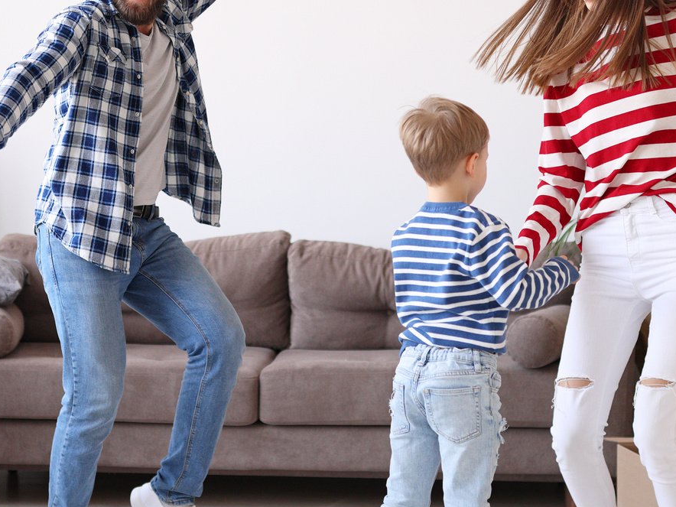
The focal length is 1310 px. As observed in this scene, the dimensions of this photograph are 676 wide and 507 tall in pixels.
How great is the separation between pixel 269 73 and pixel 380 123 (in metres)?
0.42

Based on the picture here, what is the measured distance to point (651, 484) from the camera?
2.82 metres

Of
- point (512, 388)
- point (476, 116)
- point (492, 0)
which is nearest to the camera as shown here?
point (476, 116)

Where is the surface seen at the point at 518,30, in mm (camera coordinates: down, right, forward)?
(-517, 415, 3063)

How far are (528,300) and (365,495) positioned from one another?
5.90 feet

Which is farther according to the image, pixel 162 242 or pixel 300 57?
pixel 300 57

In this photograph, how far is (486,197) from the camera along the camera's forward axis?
449cm

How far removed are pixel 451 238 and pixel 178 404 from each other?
95cm

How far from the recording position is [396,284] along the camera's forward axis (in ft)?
7.67

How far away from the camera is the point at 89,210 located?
269 centimetres

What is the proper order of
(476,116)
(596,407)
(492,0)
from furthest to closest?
(492,0) → (596,407) → (476,116)

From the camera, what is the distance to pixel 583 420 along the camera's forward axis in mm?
2712

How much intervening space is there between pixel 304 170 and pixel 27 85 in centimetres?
219

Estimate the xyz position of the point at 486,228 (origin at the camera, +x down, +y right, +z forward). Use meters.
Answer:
(-0.04, 0.25, 2.28)

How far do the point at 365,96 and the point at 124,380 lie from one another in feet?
5.81

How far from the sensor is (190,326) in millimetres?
2883

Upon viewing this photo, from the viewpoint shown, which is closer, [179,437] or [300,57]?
[179,437]

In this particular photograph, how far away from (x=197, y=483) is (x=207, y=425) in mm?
138

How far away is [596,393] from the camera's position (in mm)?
2713

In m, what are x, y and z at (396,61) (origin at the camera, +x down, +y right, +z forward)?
(-0.66, 0.20, 4.51)

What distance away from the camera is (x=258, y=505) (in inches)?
150

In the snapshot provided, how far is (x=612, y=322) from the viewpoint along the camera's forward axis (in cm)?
270

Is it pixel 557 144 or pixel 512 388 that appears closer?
pixel 557 144
